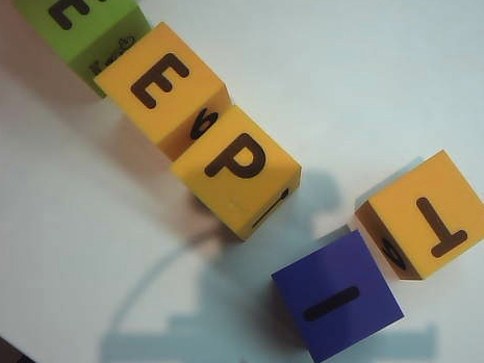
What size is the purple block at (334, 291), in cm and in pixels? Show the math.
Real size ≈ 4.9 cm
Edge pixels: (313, 252), (359, 339)
Apparent size = √((359 - 313)² + (339 - 252)²) = 98 px
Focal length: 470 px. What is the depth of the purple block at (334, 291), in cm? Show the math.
Distance from the camera = focal length · real size / apparent size = 470 · 4.9 / 98 = 23.5 cm
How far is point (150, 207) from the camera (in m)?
0.294
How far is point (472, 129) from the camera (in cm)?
30.7
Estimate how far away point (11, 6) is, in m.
0.311
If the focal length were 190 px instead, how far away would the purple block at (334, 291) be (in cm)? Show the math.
Distance from the camera = focal length · real size / apparent size = 190 · 4.9 / 98 = 9.5 cm
